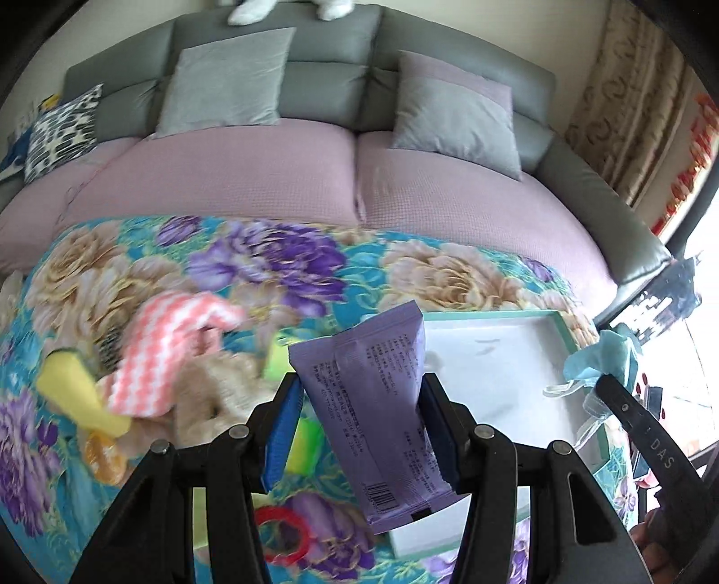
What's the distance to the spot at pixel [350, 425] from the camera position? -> 103 mm
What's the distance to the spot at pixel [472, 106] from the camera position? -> 561 mm
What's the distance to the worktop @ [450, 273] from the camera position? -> 357 mm
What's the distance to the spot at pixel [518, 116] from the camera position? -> 710 mm
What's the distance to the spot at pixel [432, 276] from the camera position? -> 347 mm
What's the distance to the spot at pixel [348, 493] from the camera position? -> 194 mm
